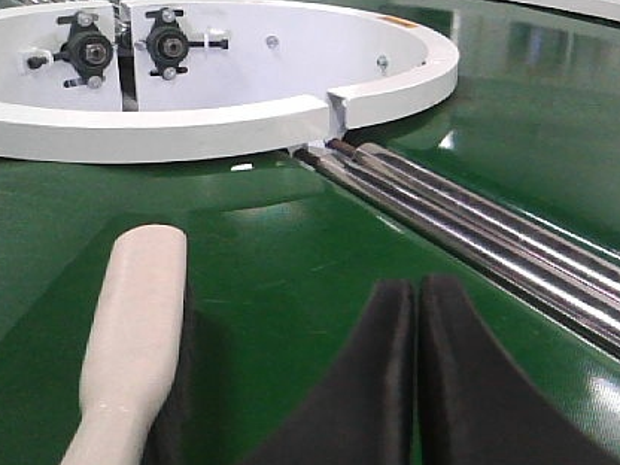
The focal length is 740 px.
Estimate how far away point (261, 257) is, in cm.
49.4
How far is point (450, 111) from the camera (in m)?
0.829
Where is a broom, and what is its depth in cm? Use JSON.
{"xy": [127, 350], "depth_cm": 30.1}
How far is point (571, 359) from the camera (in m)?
0.410
